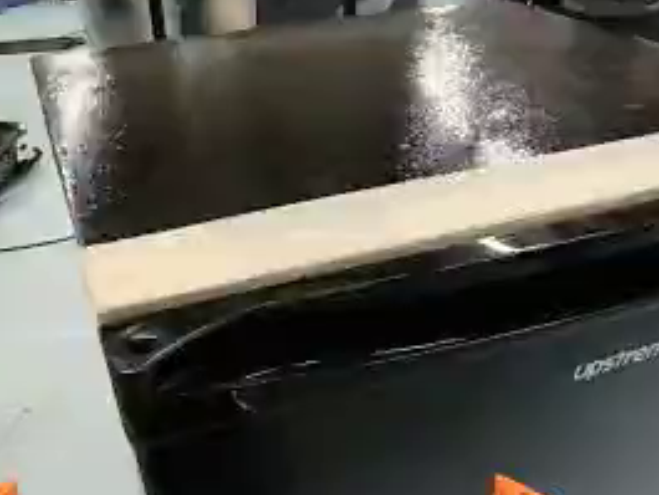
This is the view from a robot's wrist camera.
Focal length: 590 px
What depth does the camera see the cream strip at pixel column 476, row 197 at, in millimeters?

Around 274 mm.

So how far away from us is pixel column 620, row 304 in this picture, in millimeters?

Around 264 mm.

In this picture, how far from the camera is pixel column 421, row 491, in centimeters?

Around 27.7 cm.

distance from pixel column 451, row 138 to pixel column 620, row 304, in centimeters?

Around 12.1 cm.

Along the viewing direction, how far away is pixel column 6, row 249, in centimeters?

Around 171.3 cm.

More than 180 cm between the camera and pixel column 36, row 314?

No.

